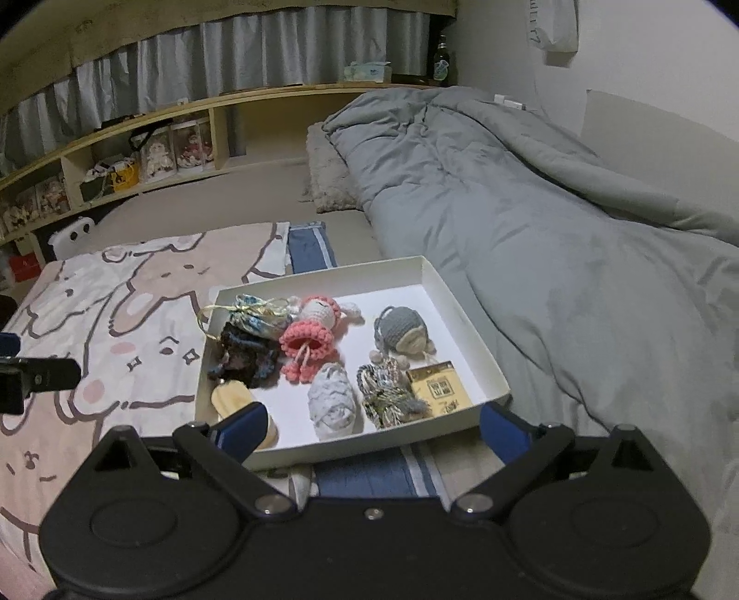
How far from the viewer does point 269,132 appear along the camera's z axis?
4.119 feet

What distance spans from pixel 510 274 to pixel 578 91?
29.91 inches

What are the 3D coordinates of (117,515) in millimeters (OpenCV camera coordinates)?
(-47, 35, 41)

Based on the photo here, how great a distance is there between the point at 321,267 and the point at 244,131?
3.457 ft

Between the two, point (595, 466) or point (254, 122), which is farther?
point (254, 122)

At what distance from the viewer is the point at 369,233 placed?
767 mm

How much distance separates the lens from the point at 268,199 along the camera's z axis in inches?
36.70

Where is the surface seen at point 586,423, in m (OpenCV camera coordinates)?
(0.178, 0.088, 0.247)

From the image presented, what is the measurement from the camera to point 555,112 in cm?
79.2

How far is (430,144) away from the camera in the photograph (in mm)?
758

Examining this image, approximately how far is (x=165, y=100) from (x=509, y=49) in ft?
4.586

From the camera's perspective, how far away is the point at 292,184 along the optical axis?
1.015 metres

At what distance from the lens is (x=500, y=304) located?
0.374 metres

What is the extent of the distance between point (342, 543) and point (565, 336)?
0.307 m

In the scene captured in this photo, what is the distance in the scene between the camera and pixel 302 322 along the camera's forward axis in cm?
38.1

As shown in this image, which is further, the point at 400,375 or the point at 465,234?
the point at 465,234

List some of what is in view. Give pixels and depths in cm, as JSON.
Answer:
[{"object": "small gold packet", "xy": [437, 386], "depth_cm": 35.3}, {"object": "blue-green drawstring pouch", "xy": [257, 314], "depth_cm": 38.3}, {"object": "pink crocheted doll", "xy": [312, 339], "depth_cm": 38.7}, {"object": "rumpled grey duvet", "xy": [578, 240], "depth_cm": 40.5}, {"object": "shallow white cardboard box", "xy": [467, 323], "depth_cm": 40.2}]

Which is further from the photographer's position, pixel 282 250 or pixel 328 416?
pixel 282 250
